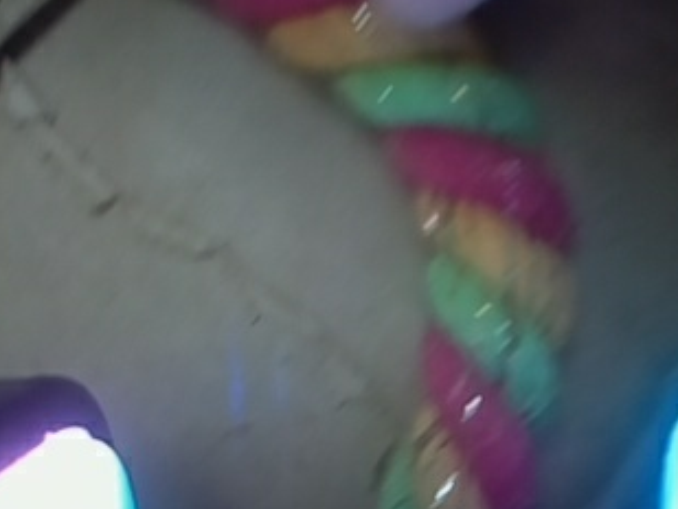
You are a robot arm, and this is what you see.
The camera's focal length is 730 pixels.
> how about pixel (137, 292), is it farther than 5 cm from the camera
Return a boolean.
True
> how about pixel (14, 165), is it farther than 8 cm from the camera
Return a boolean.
True
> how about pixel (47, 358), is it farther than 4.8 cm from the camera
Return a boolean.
True
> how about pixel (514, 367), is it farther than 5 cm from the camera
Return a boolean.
True
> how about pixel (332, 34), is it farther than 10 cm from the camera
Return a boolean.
False
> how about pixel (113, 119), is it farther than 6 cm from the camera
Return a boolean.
True
